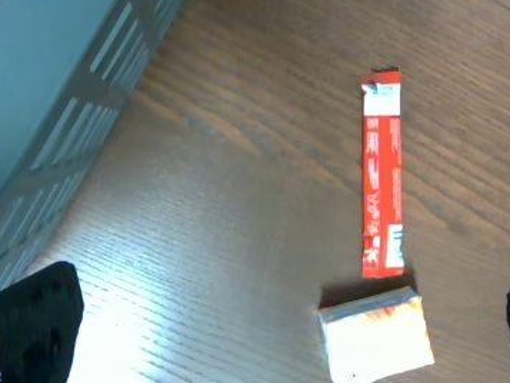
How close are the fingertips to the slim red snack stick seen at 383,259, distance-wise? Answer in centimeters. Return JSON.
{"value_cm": 27.4}
